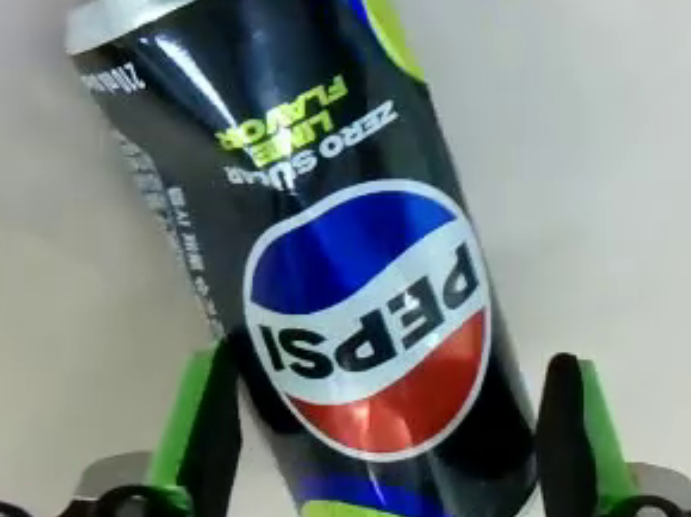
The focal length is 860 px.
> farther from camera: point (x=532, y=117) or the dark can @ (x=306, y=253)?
point (x=532, y=117)
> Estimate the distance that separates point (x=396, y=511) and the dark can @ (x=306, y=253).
4.9 cm
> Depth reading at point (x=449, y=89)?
17.7 cm
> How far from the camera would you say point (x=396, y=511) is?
14.6 cm
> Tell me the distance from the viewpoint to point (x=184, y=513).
11.0 cm
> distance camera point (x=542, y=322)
19.8 cm
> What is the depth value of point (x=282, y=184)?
13.1 cm
